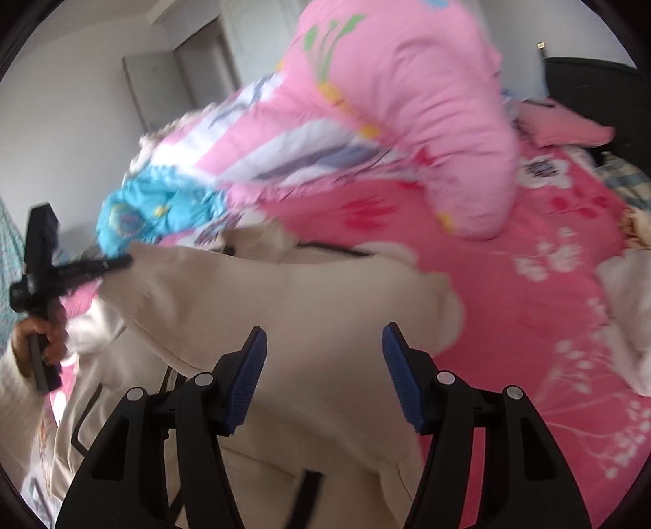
Query: Tell me if pixel (219, 124) is farther away than pixel (400, 124).
[a] Yes
[b] No
Result: [a] Yes
Query: How far back from the lens is pixel (529, 261)?
[a] 9.3 inches
[b] 13.2 inches
Result: [a] 9.3 inches
Query: Estimate the camera's range to pixel (316, 167).
[a] 12.6 inches
[b] 19.9 inches
Result: [b] 19.9 inches
